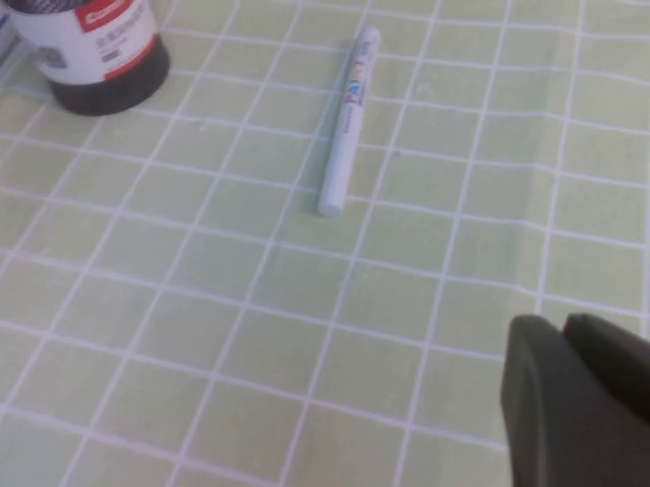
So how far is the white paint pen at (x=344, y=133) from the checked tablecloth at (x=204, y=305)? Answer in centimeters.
About 13.7 cm.

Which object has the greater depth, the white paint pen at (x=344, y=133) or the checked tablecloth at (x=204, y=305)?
The white paint pen.

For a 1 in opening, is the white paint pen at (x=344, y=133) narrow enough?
Yes.

